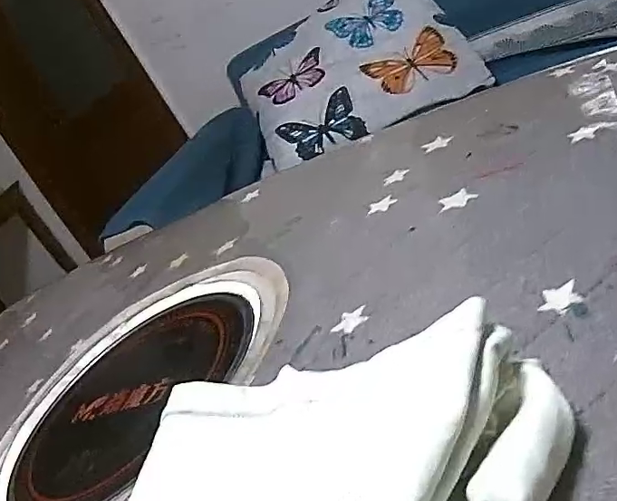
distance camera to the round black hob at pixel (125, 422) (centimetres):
44.7
